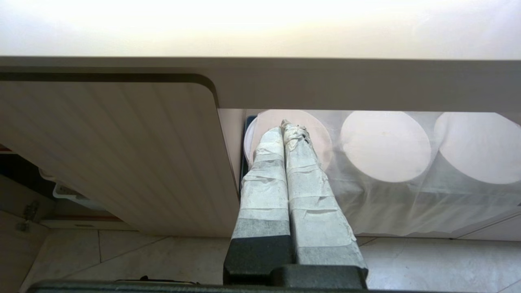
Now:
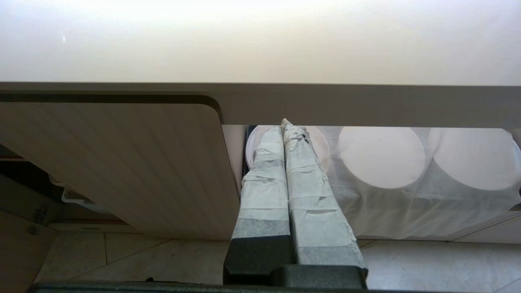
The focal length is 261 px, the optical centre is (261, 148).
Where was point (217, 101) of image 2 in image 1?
[211, 80]
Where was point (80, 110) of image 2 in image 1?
[61, 90]
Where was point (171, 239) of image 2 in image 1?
[167, 236]
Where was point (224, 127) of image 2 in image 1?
[220, 111]
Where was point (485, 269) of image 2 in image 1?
[490, 267]
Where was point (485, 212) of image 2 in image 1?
[493, 207]
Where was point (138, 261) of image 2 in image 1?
[133, 259]
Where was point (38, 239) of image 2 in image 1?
[29, 236]
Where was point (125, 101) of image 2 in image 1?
[111, 79]
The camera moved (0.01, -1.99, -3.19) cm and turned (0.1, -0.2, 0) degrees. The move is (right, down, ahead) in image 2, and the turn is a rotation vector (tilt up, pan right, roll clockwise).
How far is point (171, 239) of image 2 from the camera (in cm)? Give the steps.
In image 1: (167, 236)
Lens distortion: small
Without the rotation = (167, 236) rotated by (-0.1, 0.2, 0) degrees = (168, 236)
Shift in x = 168 - 171 = -3 px, too small to triangulate
Depth by eye ≈ 111.2 cm
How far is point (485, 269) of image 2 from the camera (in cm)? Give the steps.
In image 1: (490, 267)
Lens distortion: too large to triangulate
Depth by eye ≈ 100.8 cm
